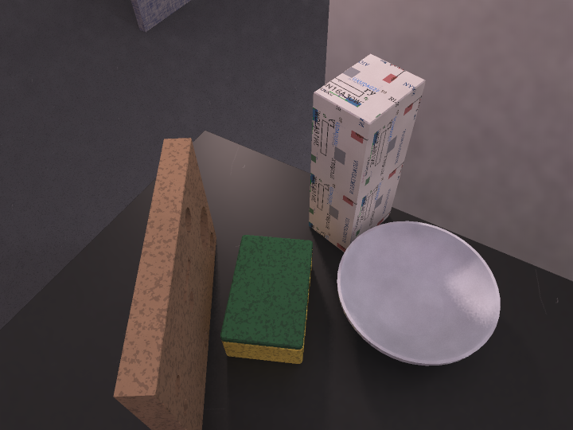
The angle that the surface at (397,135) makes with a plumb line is 0°.
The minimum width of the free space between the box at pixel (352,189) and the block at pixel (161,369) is 3.6 in.
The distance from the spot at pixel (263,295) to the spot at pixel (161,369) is 5.2 in.
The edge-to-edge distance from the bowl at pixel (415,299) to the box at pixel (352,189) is 0.2 in.
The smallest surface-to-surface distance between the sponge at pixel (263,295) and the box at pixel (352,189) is 1.2 in.
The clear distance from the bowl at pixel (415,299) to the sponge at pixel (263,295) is 0.9 in.
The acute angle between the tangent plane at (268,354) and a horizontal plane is 90°.
